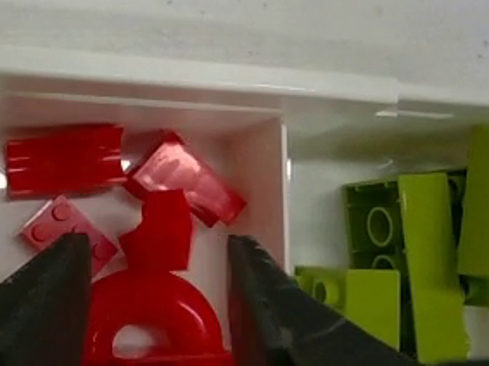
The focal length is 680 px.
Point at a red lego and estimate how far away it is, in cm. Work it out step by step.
Location: (73, 161)
Opposite edges: (5, 166), (120, 155)
Span in the image = √((120 - 5)² + (166 - 155)²) = 116 px
True span ≈ 3.3 cm
Depth = focal length · true span / span in the image = 680 · 3.3 / 116 = 19.3 cm
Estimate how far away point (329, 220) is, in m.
0.236
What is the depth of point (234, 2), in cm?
23.6
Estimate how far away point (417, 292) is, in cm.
20.8
